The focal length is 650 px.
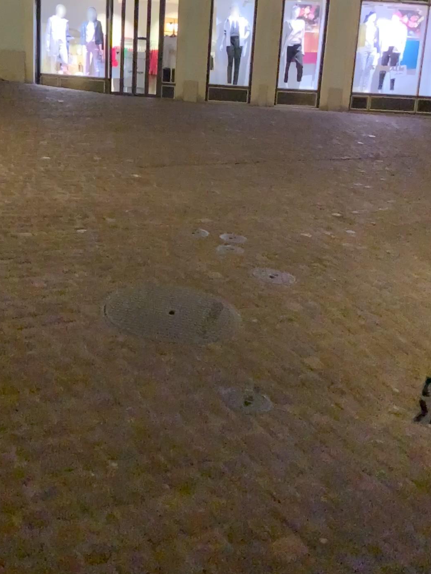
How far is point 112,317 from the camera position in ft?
10.6

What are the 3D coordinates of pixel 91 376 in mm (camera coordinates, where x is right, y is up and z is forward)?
(-504, -361, 2676)

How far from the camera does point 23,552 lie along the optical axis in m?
1.77

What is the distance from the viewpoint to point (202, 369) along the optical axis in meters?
2.87

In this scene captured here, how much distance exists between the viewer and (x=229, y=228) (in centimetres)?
487

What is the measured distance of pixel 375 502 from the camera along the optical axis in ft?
7.01

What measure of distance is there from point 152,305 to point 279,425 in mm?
1153

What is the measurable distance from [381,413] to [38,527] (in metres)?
1.46

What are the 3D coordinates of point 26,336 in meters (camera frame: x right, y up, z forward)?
(-0.84, -0.22, 2.92)

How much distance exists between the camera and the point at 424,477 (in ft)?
7.57

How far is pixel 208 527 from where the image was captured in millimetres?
1943

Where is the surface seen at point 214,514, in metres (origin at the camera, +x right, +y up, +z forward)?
(0.00, -0.68, 2.00)

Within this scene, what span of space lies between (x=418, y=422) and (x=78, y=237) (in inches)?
98.4

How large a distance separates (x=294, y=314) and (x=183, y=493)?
5.42 ft

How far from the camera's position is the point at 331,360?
3.11 meters

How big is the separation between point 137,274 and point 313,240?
154cm

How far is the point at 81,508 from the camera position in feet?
6.40
